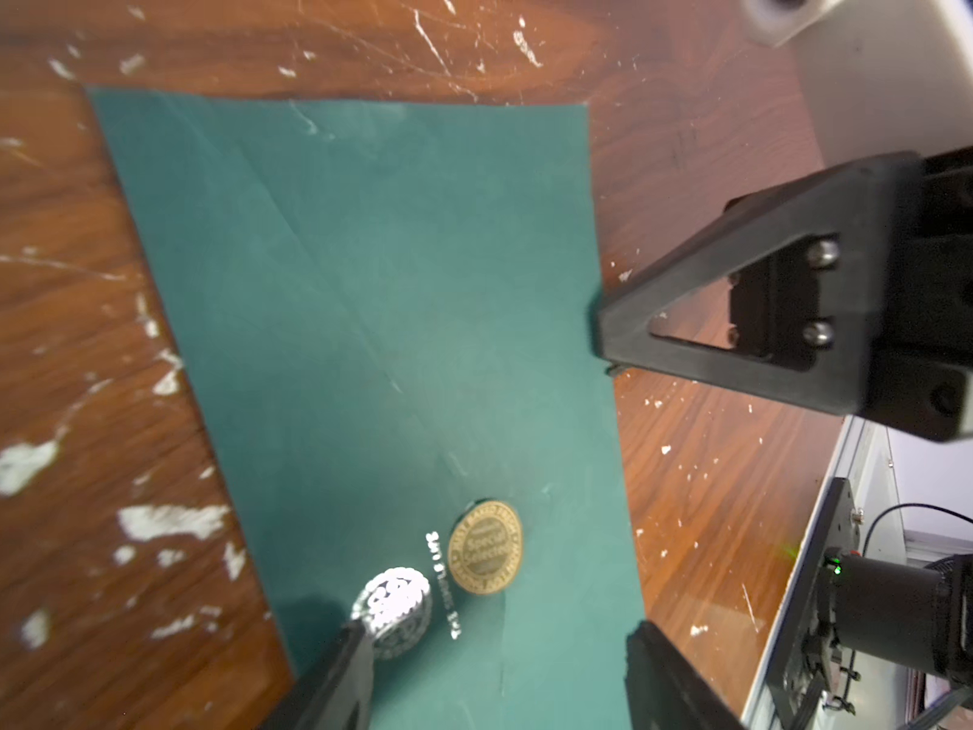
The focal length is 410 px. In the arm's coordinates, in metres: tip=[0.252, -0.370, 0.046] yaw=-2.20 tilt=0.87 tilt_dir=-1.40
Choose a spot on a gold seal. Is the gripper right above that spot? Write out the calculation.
Gold seal: pixel (485, 549)
Where the gripper would land: (452, 606)
Error right in the image ≈ 0.010 m
Error up in the image ≈ 0.011 m
Image right, in the arm's axes = (cos(yaw), sin(yaw)) = (cos(-2.20), sin(-2.20)) = (-0.589, -0.808)
Image up, in the arm's axes = (-sin(yaw), cos(yaw)) = (0.808, -0.589)
Move = error right * image right + error up * image up = 0.010 * (-0.589, -0.808) + 0.011 * (0.808, -0.589) = (0.003, -0.015) m
Goal = tip + move = (0.252, -0.370) + (0.003, -0.015) = (0.255, -0.385) m
Distance to move = sqrt(0.003^2 + (-0.015)^2) = 0.015 m
Lined up (within 0.02 m)? 0.015 < 0.02, so yes
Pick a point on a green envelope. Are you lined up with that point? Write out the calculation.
Green envelope: pixel (371, 244)
Where the gripper would land: (452, 606)
Error right in the image ≈ -0.025 m
Error up in the image ≈ 0.086 m
Image right, in the arm's axes = (cos(yaw), sin(yaw)) = (cos(-2.20), sin(-2.20)) = (-0.589, -0.808)
Image up, in the arm's axes = (-sin(yaw), cos(yaw)) = (0.808, -0.589)
Move = error right * image right + error up * image up = -0.025 * (-0.589, -0.808) + 0.086 * (0.808, -0.589) = (0.084, -0.030) m
Goal = tip + move = (0.252, -0.370) + (0.084, -0.030) = (0.336, -0.400) m
Distance to move = sqrt(0.084^2 + (-0.030)^2) = 0.089 m
Lined up (within 0.02 m)? 0.089 >= 0.02, so no
